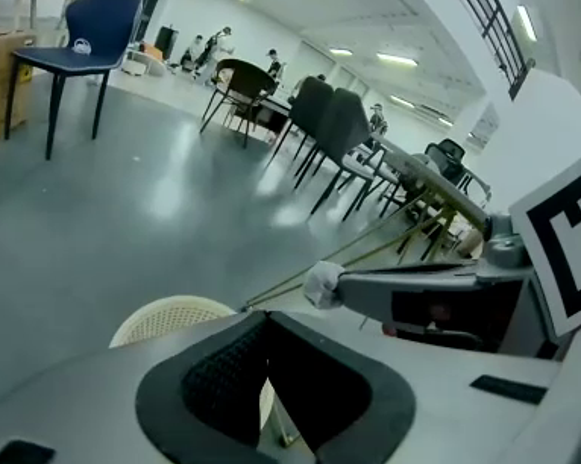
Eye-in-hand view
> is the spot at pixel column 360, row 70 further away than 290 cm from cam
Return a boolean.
True
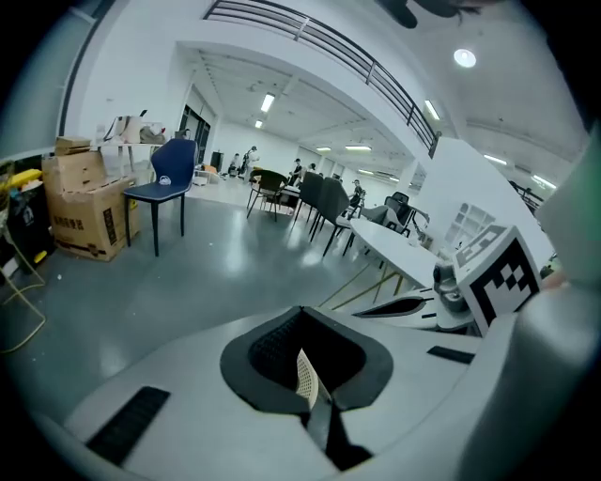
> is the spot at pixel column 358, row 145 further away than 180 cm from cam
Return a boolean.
True
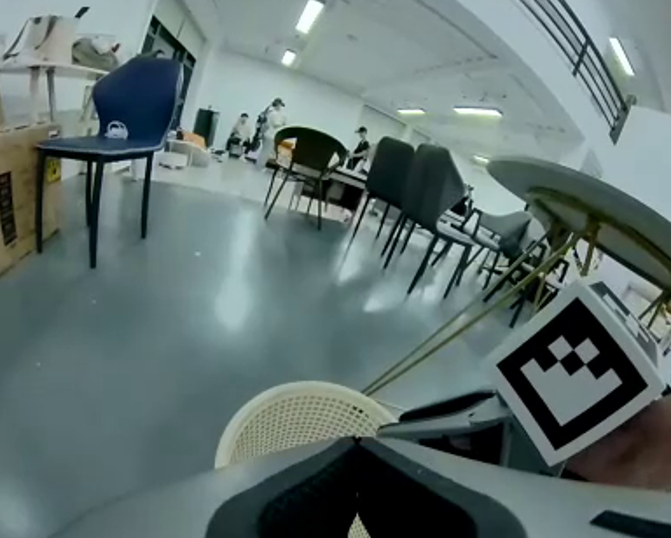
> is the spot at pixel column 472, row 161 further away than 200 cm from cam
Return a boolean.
True
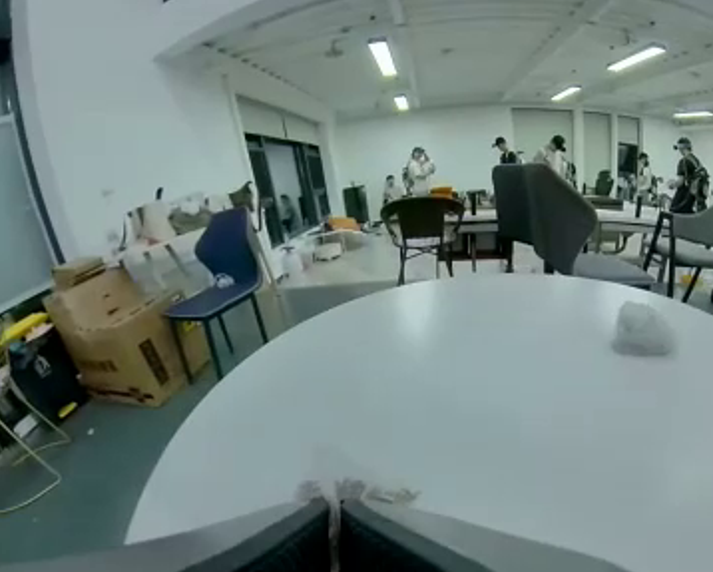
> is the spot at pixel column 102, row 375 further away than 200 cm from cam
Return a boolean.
False
